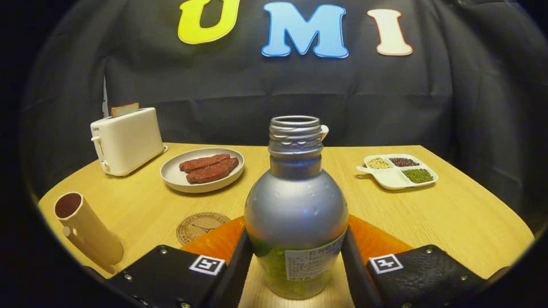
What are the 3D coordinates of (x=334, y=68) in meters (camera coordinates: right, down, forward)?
(0.212, -0.354, 0.591)

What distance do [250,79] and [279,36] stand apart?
0.22m

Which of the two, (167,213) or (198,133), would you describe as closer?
(167,213)

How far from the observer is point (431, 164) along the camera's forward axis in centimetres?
37.2

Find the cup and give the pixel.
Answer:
[86,231]

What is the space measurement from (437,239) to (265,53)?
759 millimetres

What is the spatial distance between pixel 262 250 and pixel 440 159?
1.859 ft

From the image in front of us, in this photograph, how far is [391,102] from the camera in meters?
0.59

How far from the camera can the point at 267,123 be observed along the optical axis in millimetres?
689

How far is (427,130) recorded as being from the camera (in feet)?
1.88

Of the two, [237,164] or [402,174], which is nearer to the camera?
[402,174]

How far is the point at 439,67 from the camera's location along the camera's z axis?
0.47m

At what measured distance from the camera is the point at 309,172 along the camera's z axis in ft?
0.32

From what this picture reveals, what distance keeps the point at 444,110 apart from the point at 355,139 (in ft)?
1.41

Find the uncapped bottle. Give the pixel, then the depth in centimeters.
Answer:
(295, 214), 9.0 centimeters

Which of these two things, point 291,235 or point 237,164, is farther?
point 237,164

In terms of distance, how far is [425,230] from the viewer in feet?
0.62

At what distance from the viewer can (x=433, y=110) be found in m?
0.54

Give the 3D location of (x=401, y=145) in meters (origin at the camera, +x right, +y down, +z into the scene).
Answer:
(0.496, -0.032, 0.624)
